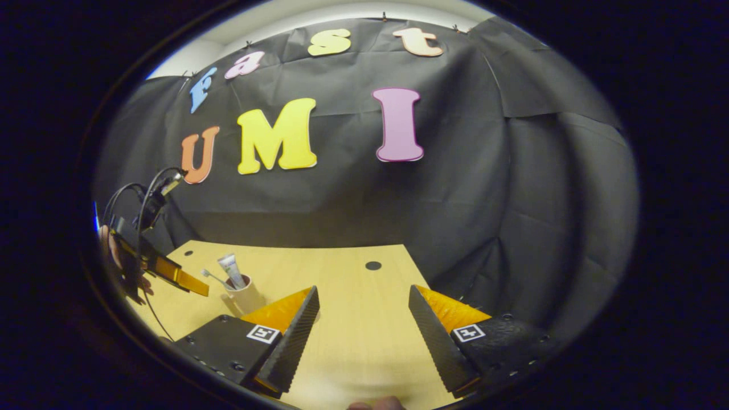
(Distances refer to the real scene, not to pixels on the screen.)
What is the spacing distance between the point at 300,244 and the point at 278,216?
0.515 feet

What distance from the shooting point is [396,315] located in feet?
1.144

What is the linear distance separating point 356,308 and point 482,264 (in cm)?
64.5

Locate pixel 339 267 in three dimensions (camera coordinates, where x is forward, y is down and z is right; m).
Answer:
(0.557, 0.208, -0.084)

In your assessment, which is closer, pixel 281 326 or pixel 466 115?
pixel 281 326

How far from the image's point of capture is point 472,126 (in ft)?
1.817

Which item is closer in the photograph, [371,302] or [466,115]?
[371,302]

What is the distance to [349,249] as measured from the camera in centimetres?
68.0

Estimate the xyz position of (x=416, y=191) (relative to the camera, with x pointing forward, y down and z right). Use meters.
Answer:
(0.642, -0.076, 0.186)

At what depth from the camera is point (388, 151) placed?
590mm

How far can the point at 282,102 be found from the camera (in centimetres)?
54.8

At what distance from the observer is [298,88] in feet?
1.756

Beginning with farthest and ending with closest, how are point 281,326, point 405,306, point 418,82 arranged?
1. point 418,82
2. point 405,306
3. point 281,326

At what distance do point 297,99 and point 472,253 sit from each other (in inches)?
40.29

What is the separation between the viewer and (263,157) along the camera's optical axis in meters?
0.604

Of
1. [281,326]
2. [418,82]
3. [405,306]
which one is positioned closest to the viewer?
[281,326]

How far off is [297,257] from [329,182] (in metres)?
0.324

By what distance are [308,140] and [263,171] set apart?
22.0 cm

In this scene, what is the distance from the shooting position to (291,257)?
602mm

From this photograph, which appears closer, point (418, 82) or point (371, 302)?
point (371, 302)

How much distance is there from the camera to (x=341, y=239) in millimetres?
703

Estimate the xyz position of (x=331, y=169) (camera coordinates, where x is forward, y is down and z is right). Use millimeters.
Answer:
(622, -160, -120)

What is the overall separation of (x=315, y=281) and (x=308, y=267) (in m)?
0.084
